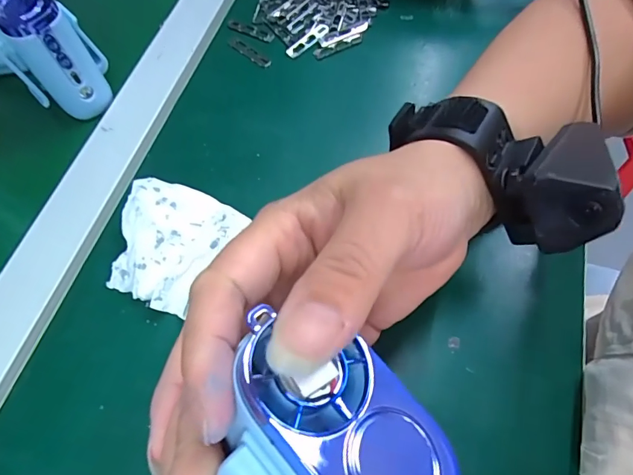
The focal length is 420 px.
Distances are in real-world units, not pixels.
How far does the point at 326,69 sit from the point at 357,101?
41mm

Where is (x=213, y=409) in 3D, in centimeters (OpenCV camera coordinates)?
(-2.6, 4.3, 10.5)

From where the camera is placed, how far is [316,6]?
0.362m

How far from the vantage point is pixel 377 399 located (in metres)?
0.115

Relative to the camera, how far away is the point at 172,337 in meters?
0.243

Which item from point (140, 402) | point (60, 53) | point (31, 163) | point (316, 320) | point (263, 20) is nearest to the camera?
point (316, 320)

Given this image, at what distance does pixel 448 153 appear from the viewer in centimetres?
16.8

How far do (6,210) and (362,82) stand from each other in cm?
29.2

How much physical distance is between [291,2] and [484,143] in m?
0.267

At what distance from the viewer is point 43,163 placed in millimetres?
326

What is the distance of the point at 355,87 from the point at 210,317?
0.827ft

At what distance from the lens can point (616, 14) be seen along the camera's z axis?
8.86 inches

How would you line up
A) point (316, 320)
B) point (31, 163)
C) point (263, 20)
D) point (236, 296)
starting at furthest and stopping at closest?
1. point (263, 20)
2. point (31, 163)
3. point (236, 296)
4. point (316, 320)

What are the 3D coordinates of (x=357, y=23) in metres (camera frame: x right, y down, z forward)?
(0.035, -0.179, 0.351)

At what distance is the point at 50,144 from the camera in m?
0.322

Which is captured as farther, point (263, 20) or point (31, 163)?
point (263, 20)

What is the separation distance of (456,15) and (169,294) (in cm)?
32.4

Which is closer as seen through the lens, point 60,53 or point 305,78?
point 60,53

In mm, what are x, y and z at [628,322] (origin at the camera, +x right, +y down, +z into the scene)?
(145, 40, 195)

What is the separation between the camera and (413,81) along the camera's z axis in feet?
1.059

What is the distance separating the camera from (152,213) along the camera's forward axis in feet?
0.844

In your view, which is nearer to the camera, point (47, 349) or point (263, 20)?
point (47, 349)

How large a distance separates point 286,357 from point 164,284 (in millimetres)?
163
